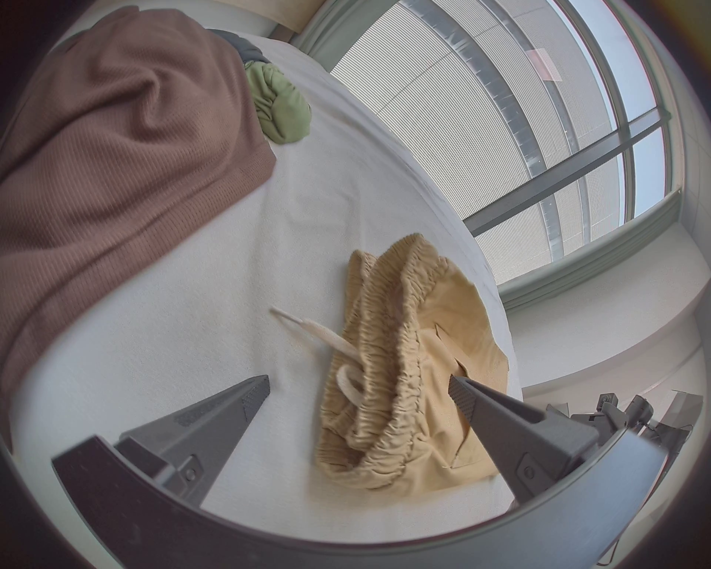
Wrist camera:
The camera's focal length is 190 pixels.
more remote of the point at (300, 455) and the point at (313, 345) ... the point at (313, 345)
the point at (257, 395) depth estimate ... 7.5 centimetres
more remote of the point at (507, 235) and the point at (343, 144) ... the point at (507, 235)
